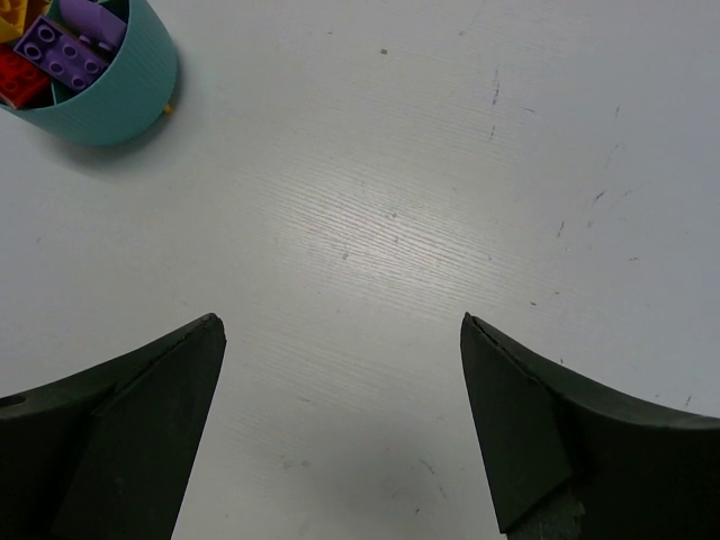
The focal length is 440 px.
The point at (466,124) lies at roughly 0.394 m from the camera.
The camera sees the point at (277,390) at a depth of 0.381 m.
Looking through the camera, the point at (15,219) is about 0.427 m away.
